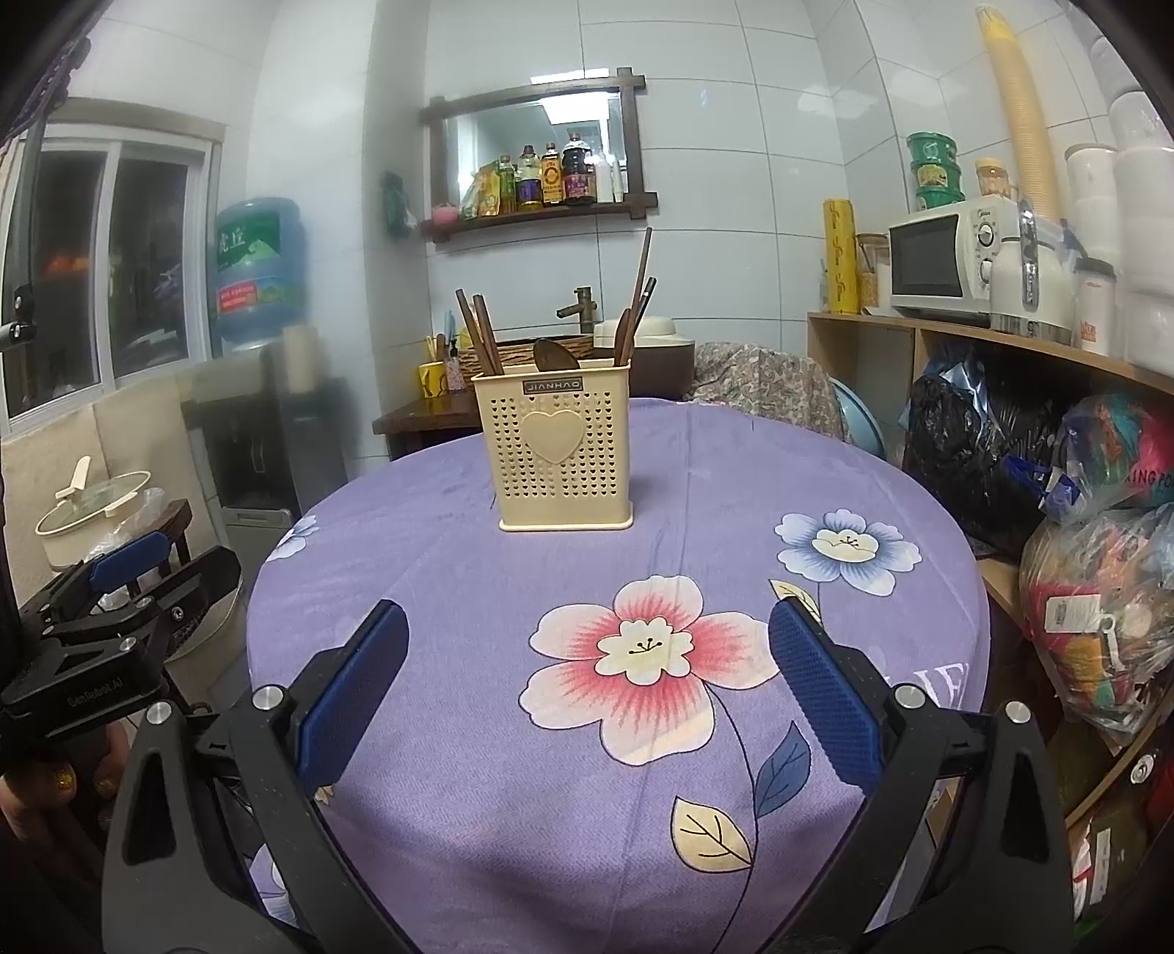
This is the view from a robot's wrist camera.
Input: I need the actual distance from the spoon at pixel (x=552, y=356) to the microwave at pixel (x=943, y=249), not the on-screen one. [cm] Leave out the unit.
Output: 91.8
Input: Looking at the picture, what's the actual width of the perforated cream plastic utensil holder in cm? Leave out the unit.
Output: 13.0
Input: What depth does the camera see the spoon at pixel (x=552, y=356) at in cm? Leave out the unit.
Output: 40.9
Input: Say the depth of the perforated cream plastic utensil holder. [cm] Leave out the unit.
Output: 40.0
